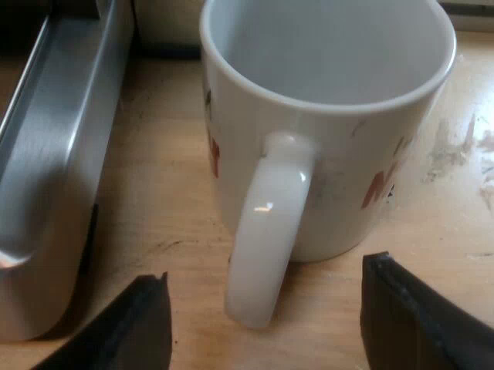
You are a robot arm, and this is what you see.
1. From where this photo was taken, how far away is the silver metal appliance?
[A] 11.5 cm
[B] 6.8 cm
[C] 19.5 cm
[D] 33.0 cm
C
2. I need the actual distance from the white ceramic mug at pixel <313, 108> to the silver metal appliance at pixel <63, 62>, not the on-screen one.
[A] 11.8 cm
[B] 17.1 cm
A
